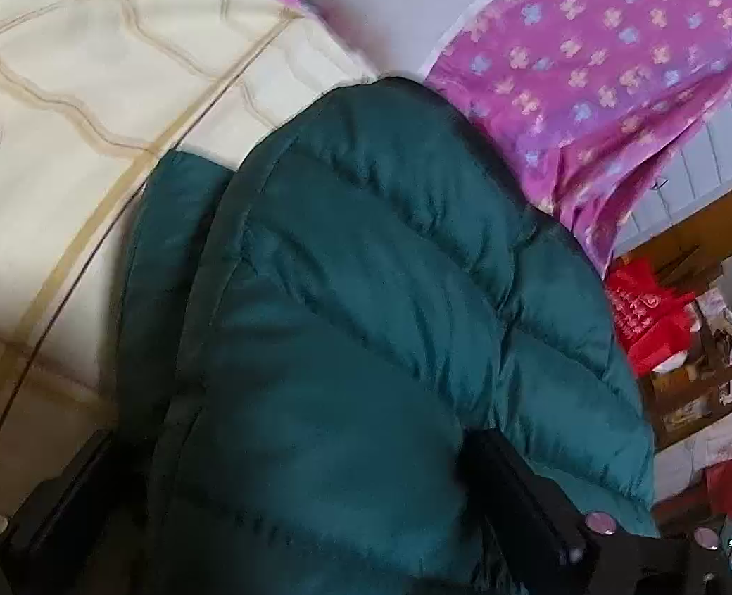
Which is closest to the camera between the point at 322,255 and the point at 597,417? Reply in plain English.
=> I'd say the point at 322,255.
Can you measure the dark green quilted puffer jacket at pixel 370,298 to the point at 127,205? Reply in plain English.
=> I'd say 10.1cm.
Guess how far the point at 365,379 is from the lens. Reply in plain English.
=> It's 8.7cm away.
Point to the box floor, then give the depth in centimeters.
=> I can't see the box floor here.
